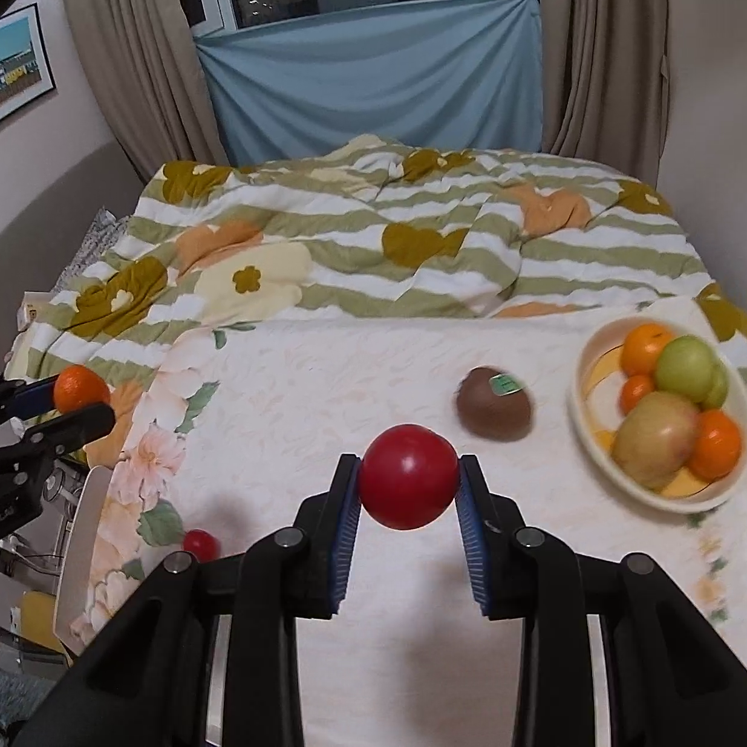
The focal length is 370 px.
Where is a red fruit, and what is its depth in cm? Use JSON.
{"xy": [409, 467], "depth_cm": 10.6}
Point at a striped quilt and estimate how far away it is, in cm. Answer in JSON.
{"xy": [375, 227], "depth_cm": 74.6}
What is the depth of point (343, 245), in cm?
74.7
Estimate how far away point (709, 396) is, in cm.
23.8
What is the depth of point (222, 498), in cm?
28.4
